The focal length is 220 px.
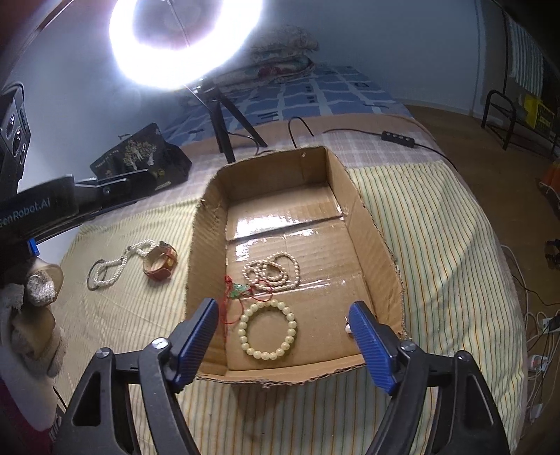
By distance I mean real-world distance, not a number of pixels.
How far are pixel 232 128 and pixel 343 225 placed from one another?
50.5 centimetres

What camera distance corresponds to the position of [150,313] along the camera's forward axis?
246 mm

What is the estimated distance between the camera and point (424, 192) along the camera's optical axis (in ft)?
0.854

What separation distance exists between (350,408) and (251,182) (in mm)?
305

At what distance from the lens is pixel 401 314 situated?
13.3 centimetres

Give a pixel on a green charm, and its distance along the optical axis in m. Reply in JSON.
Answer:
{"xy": [238, 290], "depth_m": 0.234}

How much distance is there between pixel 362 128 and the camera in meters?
0.406

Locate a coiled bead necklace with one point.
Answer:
(272, 269)

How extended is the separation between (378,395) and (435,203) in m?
0.253

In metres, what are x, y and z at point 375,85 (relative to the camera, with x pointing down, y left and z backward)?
(-0.685, -0.404, -0.682)

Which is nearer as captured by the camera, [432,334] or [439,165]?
[432,334]

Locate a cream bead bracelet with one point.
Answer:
[267, 330]

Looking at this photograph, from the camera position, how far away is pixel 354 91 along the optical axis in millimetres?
641

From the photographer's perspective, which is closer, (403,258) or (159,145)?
(403,258)

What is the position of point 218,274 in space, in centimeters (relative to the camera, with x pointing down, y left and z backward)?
(3.6, 7.2, -23.7)

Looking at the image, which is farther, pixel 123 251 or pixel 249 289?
pixel 123 251

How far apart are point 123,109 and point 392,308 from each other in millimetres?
1033

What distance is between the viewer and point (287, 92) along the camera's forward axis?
72.4cm

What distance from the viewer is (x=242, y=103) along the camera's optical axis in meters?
0.731

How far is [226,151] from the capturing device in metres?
0.367

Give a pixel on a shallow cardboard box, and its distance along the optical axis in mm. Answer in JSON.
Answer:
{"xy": [370, 224], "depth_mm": 187}
